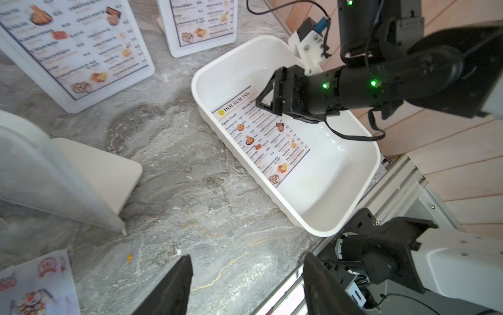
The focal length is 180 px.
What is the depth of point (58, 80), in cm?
26.4
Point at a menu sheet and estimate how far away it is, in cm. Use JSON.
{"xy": [77, 36], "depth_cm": 25.1}
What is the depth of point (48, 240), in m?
0.25
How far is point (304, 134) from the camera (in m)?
0.41
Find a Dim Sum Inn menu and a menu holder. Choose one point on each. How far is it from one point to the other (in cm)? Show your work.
Dim Sum Inn menu: at (268, 140), depth ≈ 38.1 cm
Menu holder: at (200, 23), depth ≈ 36.3 cm
Difference across the image ≈ 26.6 cm
Depth difference = 38.1 − 36.3 = 1.8 cm
Straight-line distance = √(difference across the image² + depth difference²) = √(26.6² + 1.8²) = 26.7 cm
